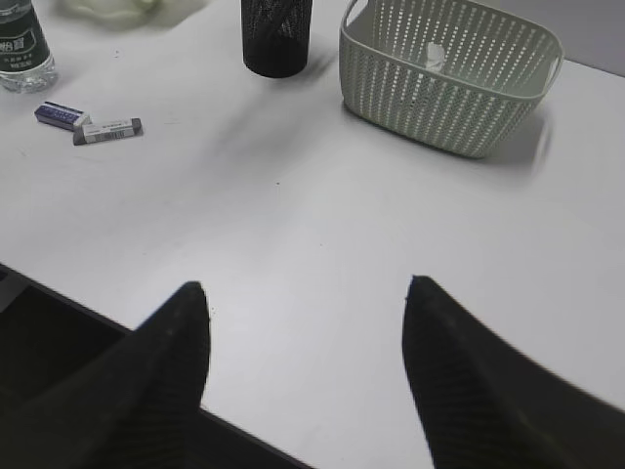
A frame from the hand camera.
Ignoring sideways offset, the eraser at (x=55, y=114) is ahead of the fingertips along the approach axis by 14.4 inches.
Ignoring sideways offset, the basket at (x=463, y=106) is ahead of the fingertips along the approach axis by 13.1 inches.
